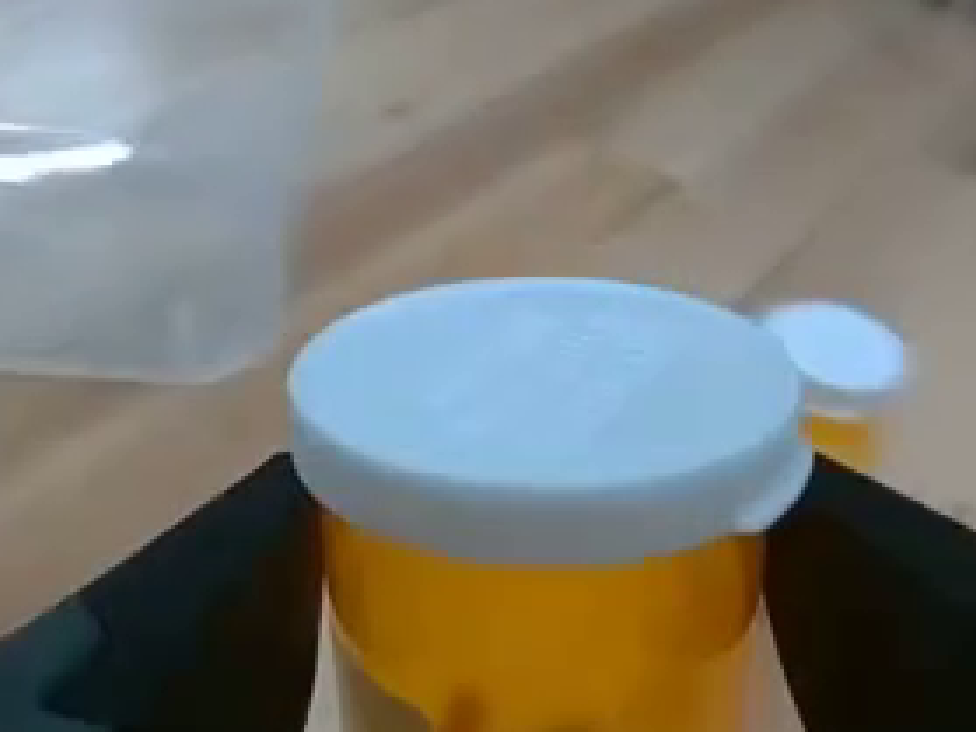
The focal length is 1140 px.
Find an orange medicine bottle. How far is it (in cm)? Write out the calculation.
Location: (547, 446)
Opposite edges: (334, 600), (757, 600)
Apparent size = 757 - 334 = 423 px
Actual size ~ 3.5 cm
Distance from the camera = focal length * actual size / apparent size = 1140 * 3.5 / 423 = 9.4 cm
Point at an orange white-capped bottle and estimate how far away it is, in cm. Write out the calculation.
Location: (851, 358)
Opposite edges: (822, 302), (880, 460)
Apparent size = sqrt((880 - 822)**2 + (460 - 302)**2) = 168 px
Actual size ~ 3.0 cm
Distance from the camera = focal length * actual size / apparent size = 1140 * 3.0 / 168 = 20.4 cm
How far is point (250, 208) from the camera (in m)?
0.336
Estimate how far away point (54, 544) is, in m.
0.228
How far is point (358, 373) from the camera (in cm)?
9.8
